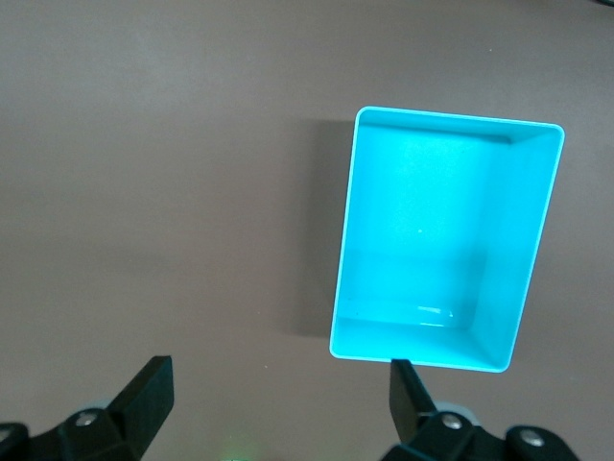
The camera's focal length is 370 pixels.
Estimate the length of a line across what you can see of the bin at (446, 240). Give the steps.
Actual span ~ 25.5 cm
Edges: (343, 229), (537, 251)
Apparent span = sqrt((537 - 343)**2 + (251 - 229)**2) = 195 px
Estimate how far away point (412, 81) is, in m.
0.518
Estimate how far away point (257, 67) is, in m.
0.518
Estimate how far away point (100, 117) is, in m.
0.536
